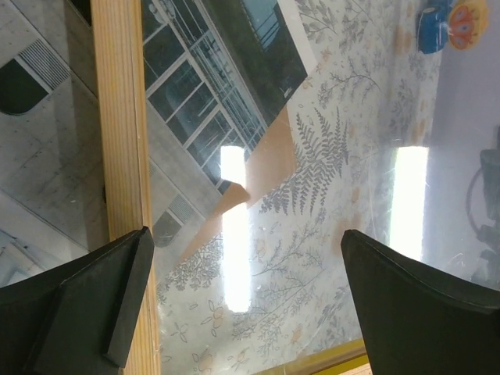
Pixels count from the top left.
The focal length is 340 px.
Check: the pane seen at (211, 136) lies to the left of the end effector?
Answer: Yep
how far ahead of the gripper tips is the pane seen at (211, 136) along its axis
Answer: ~7.5 centimeters
